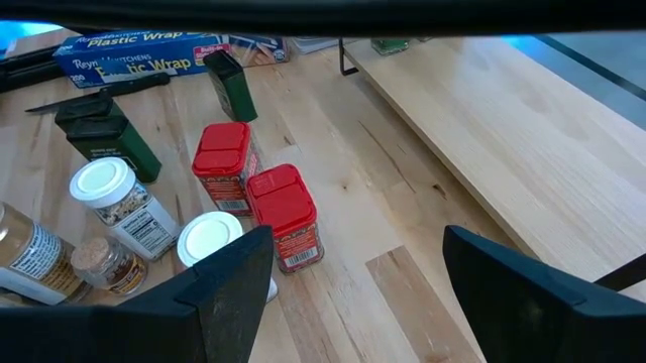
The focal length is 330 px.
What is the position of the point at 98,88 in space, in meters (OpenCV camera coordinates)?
(-0.369, -0.153, 0.517)

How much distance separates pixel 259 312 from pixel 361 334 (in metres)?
0.209

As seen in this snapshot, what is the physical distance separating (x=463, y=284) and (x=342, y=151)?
0.318m

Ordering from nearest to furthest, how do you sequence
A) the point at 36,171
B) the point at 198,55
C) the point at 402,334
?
the point at 402,334, the point at 36,171, the point at 198,55

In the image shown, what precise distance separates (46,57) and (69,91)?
4.05 inches

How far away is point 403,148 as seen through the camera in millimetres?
399

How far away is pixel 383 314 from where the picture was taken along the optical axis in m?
0.284

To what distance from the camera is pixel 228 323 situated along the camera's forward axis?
7.1 cm

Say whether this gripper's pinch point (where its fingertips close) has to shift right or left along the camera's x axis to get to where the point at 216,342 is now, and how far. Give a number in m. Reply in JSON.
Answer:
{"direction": "left", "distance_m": 0.034}

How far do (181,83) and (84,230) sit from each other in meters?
0.263

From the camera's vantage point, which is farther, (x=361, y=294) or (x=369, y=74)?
(x=369, y=74)

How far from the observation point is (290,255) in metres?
0.283

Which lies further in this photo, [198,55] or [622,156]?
[198,55]

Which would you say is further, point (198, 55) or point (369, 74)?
point (198, 55)

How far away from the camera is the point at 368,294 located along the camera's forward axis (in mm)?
295

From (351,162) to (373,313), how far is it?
0.572 feet

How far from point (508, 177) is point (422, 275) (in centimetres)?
12.4

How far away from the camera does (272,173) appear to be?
0.927ft

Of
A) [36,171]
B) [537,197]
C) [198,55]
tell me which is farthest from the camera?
[198,55]

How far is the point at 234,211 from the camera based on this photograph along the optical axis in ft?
1.117

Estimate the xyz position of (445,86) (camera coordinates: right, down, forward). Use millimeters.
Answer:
(142, -119, 398)

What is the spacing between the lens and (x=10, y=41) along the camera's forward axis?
635 mm

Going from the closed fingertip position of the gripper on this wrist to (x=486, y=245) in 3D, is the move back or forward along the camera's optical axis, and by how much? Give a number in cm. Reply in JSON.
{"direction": "back", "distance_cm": 2.2}

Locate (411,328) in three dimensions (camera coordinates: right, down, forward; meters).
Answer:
(0.069, 0.122, 0.276)

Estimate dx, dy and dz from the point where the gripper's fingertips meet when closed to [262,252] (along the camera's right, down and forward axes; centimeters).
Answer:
(-2.9, 0.1, -1.7)

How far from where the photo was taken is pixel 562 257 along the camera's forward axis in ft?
0.853

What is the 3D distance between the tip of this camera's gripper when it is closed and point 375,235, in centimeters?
22.7
